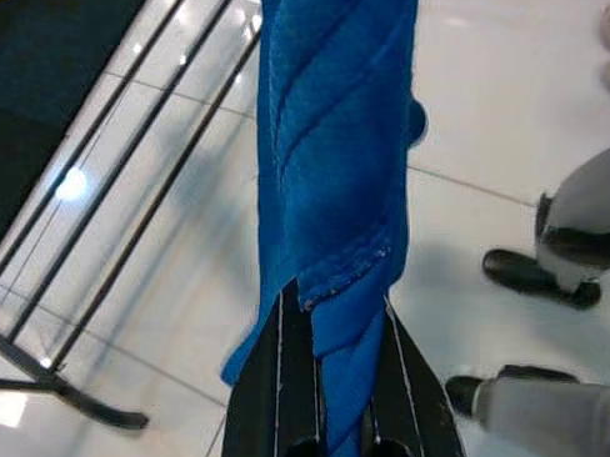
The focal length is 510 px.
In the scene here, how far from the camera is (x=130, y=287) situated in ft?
2.991

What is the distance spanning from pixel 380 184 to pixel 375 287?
15mm

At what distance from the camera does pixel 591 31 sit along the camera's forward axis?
0.933 meters

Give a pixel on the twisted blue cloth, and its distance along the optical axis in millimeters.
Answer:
(340, 214), 73 millimeters

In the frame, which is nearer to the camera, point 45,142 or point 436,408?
point 436,408

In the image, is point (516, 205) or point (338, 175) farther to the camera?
point (516, 205)

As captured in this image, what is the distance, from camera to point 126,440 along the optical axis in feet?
2.764

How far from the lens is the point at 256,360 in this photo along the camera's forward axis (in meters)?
0.075

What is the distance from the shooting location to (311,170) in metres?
0.073

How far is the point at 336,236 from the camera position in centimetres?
7.4

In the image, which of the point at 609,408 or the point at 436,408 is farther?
the point at 609,408

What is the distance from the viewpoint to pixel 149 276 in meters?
0.913

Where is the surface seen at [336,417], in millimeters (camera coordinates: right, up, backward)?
(4, -26, -70)

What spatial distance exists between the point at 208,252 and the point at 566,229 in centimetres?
58.0

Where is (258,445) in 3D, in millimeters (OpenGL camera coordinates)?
(-6, -28, -65)

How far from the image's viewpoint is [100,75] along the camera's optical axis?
1.062 metres

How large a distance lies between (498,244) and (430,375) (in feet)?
2.647
